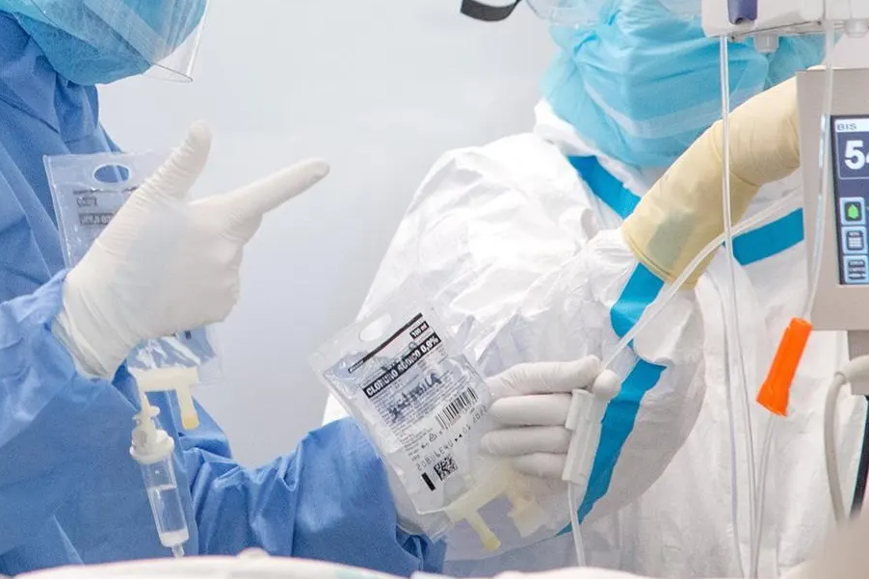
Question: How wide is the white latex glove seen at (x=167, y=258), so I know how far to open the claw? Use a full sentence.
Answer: The white latex glove seen at (x=167, y=258) is roughly 0.08 m across.

